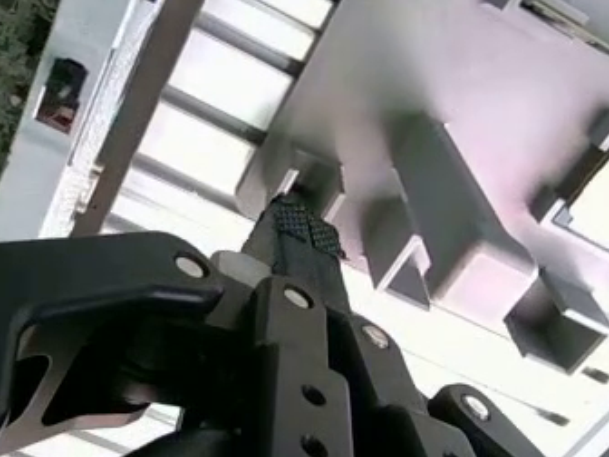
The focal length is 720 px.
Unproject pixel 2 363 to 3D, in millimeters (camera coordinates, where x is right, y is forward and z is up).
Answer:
(-32, 74, -14)

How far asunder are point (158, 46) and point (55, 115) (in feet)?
0.503

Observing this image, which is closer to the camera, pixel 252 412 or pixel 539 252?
pixel 252 412

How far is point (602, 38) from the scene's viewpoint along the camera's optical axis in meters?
0.357

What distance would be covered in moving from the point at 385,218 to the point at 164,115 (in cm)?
12.9

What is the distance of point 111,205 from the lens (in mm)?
373

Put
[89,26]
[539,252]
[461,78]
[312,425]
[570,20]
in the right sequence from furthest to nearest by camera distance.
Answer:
1. [539,252]
2. [461,78]
3. [570,20]
4. [89,26]
5. [312,425]

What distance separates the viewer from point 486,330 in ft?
1.441

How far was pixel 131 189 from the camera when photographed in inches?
15.24

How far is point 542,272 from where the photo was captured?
0.412 m

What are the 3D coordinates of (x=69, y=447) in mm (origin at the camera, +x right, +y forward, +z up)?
(-156, 456, -145)

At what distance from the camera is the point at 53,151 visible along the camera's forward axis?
0.197m

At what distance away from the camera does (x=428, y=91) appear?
14.38 inches

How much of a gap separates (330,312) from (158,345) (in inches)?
1.37

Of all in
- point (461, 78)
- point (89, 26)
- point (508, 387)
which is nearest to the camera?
point (89, 26)

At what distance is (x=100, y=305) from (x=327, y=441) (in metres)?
0.035

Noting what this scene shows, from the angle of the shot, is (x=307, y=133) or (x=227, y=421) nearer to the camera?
(x=227, y=421)

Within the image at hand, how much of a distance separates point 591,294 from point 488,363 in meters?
0.075

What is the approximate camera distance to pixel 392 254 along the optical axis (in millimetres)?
368

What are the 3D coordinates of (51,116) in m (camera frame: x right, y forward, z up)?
(-0.069, 0.193, 0.030)

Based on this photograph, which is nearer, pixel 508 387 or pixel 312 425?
pixel 312 425

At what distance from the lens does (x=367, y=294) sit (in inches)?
16.66
